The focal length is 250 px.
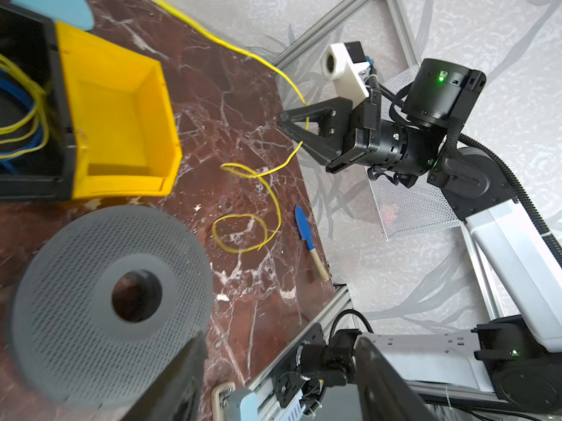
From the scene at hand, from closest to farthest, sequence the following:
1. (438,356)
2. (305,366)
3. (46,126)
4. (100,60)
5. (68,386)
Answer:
(68,386), (46,126), (100,60), (438,356), (305,366)

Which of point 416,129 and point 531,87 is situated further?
point 531,87

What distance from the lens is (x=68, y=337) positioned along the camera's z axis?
0.750ft

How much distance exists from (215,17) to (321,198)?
0.555 m

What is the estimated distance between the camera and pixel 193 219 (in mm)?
440

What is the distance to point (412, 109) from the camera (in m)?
0.295

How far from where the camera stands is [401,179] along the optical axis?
346 millimetres

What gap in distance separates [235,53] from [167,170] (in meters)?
0.449

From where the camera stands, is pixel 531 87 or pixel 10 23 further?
pixel 531 87

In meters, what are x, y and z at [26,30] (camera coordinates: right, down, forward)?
(-0.273, -0.180, 0.263)

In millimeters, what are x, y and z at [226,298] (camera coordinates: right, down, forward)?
(-99, 151, 453)

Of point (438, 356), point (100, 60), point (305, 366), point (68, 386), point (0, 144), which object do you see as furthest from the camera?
point (305, 366)

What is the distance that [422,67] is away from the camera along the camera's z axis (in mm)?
290

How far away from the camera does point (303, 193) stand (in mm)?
763

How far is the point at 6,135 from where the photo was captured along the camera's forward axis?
0.847 feet

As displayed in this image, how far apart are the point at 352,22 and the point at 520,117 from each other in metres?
0.476

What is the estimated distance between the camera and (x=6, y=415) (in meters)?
0.232

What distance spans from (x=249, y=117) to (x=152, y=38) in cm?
25.1

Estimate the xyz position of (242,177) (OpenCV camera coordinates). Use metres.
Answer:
(-0.089, -0.069, 0.566)

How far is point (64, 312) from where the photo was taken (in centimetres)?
23.1

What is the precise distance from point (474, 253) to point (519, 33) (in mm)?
454

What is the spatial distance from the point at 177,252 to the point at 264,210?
0.950 feet
